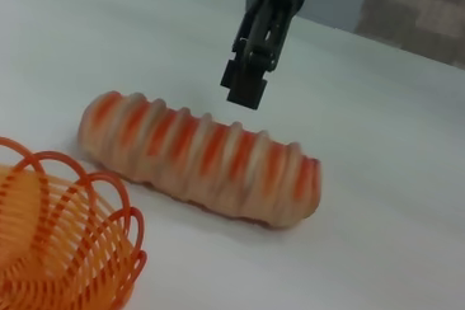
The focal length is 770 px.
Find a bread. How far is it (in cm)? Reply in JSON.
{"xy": [225, 168], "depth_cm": 41.2}
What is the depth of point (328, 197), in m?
0.468
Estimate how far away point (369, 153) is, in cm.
54.0
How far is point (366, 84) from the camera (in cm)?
67.4
